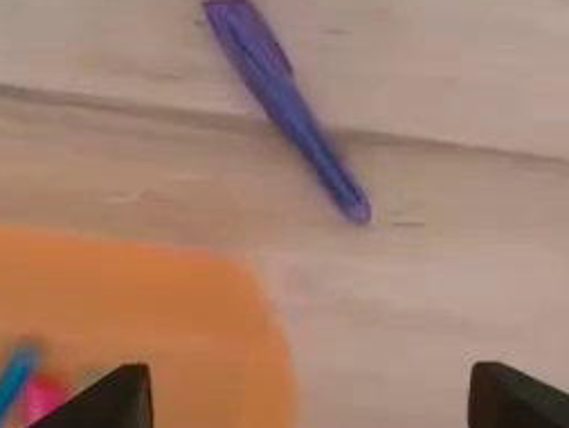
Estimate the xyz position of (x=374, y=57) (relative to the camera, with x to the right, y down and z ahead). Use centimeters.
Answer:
(2.8, -4.9, 23.6)

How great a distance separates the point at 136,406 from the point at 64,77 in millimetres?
165

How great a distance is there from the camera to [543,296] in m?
0.278

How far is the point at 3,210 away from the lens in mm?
247

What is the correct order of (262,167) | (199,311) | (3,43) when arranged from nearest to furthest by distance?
1. (3,43)
2. (262,167)
3. (199,311)

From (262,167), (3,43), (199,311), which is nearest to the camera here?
(3,43)

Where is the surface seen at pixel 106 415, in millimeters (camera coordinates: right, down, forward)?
(-21, 24, 83)

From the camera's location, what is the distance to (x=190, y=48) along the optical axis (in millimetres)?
230

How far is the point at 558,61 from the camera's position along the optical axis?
0.241 metres

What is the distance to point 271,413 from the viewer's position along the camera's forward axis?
292 mm

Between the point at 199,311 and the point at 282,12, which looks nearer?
the point at 282,12

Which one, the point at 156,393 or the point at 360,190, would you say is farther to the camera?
the point at 156,393

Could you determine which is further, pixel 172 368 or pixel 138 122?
pixel 172 368

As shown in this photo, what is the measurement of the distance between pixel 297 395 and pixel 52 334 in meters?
0.099

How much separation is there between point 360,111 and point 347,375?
107 millimetres

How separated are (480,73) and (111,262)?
0.140 m

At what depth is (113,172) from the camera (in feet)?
0.802

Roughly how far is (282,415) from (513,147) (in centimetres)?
13.7

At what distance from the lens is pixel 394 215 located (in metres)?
0.259

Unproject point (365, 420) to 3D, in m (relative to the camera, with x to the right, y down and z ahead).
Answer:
(0.033, 0.085, 0.297)

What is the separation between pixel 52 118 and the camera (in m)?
0.235

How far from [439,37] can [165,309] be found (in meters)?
0.133

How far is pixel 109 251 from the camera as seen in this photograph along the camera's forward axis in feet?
0.841
